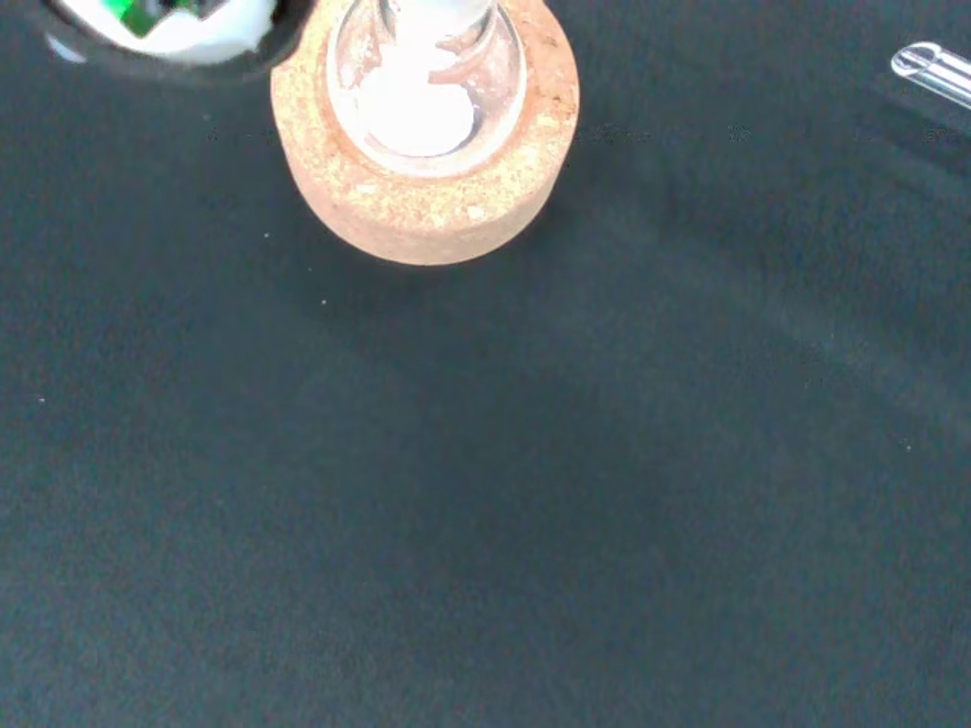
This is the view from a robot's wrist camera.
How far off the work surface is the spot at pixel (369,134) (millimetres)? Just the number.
29
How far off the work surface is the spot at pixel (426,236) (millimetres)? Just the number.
23
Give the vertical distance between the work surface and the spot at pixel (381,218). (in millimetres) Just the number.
27
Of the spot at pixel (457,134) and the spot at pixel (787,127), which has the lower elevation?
spot at pixel (787,127)
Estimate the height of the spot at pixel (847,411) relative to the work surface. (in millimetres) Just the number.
0
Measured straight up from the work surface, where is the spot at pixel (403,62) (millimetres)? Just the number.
51
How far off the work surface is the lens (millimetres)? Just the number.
247
